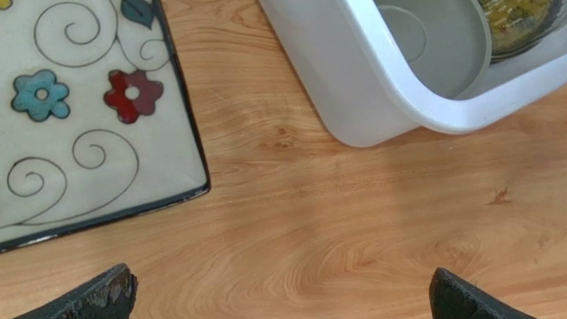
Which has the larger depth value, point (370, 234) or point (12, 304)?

point (370, 234)

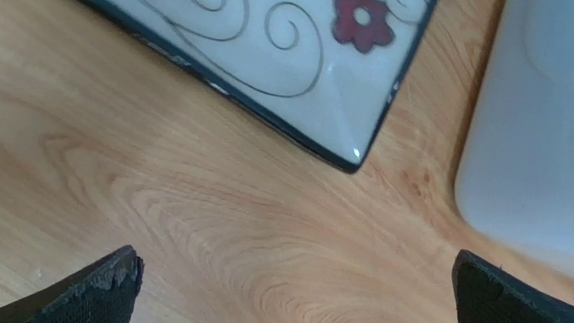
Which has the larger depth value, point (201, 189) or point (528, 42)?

point (528, 42)

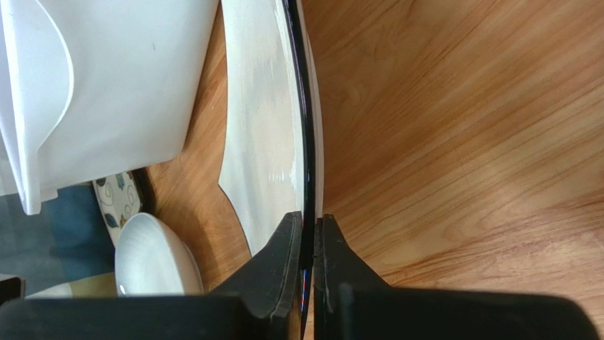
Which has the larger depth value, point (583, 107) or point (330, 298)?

point (583, 107)

